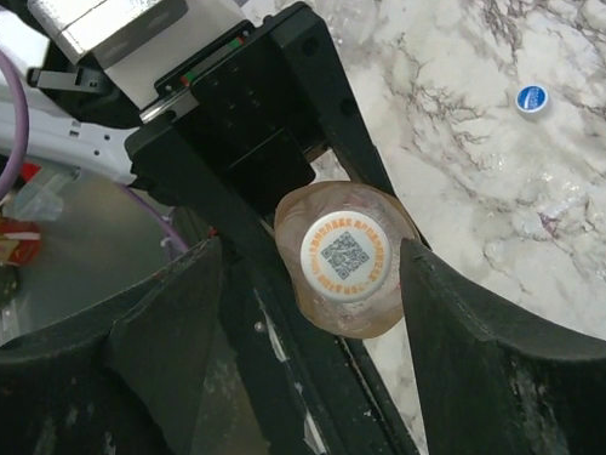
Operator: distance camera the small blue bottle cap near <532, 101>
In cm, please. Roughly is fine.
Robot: 44 cm
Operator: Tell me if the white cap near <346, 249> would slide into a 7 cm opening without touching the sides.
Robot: yes
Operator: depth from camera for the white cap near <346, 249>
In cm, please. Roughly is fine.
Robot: 15 cm
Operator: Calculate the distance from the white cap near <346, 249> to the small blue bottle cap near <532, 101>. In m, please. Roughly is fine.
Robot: 0.36 m
